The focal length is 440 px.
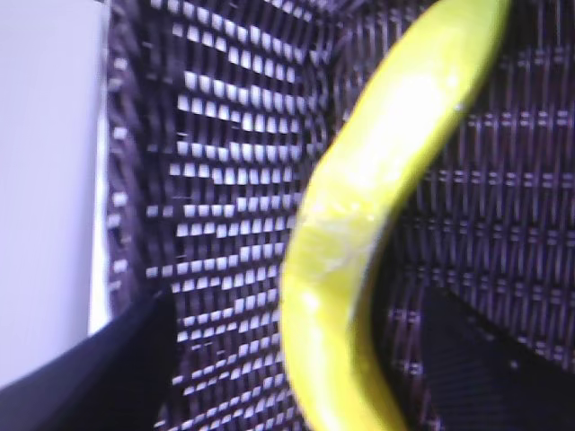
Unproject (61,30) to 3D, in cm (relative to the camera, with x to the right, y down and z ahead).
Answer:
(-18.7, -14.1, 36.5)

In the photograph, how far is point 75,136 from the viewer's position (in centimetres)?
38.2

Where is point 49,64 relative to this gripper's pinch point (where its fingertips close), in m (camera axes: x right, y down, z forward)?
(-0.202, -0.148, 0.250)

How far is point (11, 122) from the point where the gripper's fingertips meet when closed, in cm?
36.7

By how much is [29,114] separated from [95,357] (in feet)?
1.192

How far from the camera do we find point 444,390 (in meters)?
0.104

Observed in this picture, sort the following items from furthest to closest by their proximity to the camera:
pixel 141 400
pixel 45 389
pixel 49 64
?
pixel 49 64, pixel 141 400, pixel 45 389

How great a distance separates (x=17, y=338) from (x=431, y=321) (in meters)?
0.418

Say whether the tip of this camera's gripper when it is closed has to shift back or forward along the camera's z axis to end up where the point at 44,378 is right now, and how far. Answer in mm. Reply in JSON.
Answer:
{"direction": "back", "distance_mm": 43}

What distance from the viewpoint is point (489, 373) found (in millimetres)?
82

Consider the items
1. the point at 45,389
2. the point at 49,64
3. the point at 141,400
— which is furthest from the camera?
the point at 49,64

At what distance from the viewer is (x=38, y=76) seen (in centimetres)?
37.1

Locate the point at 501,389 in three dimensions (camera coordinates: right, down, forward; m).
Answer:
(0.036, 0.032, 0.077)

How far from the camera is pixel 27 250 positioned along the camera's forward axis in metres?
0.399

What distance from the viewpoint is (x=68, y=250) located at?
0.399 m

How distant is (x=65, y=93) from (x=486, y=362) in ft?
1.276

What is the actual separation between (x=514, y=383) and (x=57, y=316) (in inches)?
16.50

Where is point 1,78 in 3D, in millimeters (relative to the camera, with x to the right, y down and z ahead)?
(-240, -104, 369)

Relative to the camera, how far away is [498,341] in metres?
0.088

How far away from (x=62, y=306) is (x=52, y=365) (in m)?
0.368

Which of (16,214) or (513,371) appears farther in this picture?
(16,214)

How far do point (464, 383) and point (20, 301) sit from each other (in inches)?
16.53

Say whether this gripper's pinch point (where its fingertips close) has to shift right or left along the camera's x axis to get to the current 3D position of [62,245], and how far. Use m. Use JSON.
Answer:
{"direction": "left", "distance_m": 0.207}

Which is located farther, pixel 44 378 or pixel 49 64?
pixel 49 64

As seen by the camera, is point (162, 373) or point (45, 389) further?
point (162, 373)

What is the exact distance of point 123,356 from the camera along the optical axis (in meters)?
0.088

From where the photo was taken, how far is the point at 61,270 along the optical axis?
0.401 m
